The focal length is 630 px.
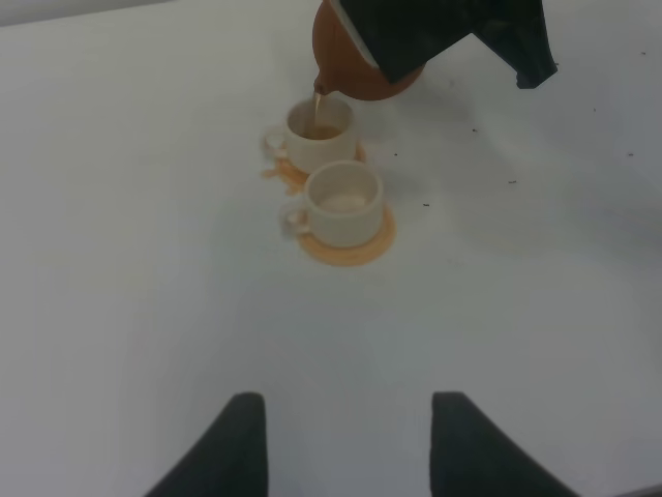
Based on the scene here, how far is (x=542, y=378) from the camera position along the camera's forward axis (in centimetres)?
31.2

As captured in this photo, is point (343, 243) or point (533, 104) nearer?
point (343, 243)

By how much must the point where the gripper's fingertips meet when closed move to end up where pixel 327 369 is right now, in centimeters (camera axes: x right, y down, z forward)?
(-0.8, 3.0, 19.9)

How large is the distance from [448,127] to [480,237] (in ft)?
0.328

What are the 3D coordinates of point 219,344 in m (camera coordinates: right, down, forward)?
(-0.063, 0.049, 0.337)

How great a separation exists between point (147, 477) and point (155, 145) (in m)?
0.236

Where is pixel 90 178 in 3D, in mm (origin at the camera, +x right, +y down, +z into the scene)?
(-165, -49, 424)

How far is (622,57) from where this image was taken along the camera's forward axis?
47.3 cm

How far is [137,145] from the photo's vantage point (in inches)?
17.43

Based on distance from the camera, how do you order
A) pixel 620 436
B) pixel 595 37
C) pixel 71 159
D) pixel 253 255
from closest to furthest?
pixel 620 436 → pixel 253 255 → pixel 71 159 → pixel 595 37

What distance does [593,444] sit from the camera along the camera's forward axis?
0.951 feet

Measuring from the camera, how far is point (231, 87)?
478 millimetres

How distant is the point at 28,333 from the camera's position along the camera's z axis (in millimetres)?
349

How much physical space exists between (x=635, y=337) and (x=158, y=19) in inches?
17.68

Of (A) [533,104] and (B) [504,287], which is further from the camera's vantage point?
(A) [533,104]

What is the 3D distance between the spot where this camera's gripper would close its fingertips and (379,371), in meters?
0.200

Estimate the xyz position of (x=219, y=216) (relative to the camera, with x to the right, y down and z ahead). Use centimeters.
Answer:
(-7.4, -2.2, 39.5)

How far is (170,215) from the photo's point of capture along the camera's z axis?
398mm

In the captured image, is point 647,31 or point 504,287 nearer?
point 504,287

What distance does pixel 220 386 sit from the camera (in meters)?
0.321

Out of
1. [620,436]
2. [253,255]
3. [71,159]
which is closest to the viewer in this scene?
[620,436]

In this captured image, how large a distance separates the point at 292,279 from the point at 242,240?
0.044 metres

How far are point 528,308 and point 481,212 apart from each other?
0.236 feet

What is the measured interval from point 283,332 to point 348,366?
41 millimetres

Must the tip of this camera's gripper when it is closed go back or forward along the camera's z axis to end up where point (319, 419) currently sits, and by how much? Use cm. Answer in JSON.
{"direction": "forward", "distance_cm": 18.2}

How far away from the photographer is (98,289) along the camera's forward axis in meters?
0.365

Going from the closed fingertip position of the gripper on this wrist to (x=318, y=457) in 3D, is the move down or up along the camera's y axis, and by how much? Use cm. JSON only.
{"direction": "down", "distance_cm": 6.5}
